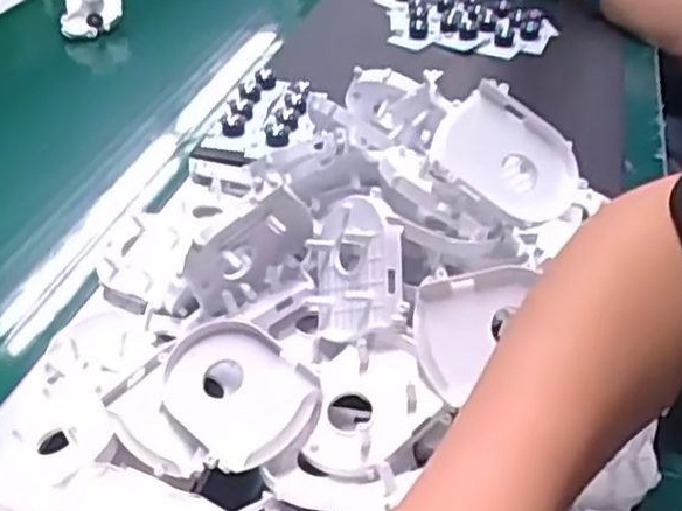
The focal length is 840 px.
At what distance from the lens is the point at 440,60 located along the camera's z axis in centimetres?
95.3

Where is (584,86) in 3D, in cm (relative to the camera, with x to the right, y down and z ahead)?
(26.4, -18.3, 96.6)

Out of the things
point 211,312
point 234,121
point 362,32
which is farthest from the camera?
point 362,32

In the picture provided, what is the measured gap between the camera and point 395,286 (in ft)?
1.524

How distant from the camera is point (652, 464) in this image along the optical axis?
420 mm

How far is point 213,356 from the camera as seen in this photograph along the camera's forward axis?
0.458 meters

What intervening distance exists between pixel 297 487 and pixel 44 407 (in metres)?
0.151

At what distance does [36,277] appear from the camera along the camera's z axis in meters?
0.609

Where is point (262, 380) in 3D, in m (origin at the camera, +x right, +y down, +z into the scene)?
(-0.042, 0.067, 0.444)

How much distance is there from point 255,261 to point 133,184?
0.231 metres

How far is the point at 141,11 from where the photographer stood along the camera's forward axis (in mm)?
1546

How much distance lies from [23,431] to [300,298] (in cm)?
17.5

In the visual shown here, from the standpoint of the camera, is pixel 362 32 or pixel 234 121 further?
pixel 362 32

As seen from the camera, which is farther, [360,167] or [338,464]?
[360,167]

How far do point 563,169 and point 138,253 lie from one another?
283mm

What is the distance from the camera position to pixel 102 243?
0.603 meters

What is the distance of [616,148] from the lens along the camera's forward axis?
104.1 cm

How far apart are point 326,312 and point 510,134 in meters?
0.146

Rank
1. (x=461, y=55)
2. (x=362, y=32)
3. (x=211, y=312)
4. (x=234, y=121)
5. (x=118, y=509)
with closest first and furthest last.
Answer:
(x=118, y=509) < (x=211, y=312) < (x=234, y=121) < (x=461, y=55) < (x=362, y=32)

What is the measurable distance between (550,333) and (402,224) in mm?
157

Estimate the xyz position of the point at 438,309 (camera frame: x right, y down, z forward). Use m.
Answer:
(0.050, 0.029, 0.444)

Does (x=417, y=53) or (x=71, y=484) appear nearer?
(x=71, y=484)

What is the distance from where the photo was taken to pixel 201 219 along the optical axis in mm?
608
